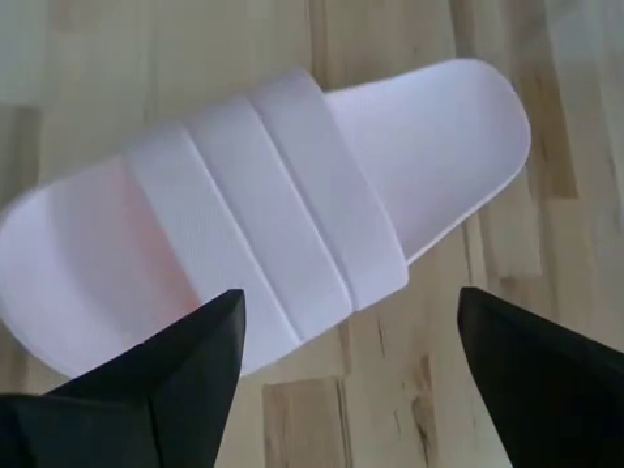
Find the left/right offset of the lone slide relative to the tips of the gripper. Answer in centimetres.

left by 2.6 cm

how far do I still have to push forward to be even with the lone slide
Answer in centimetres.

about 4.1 cm

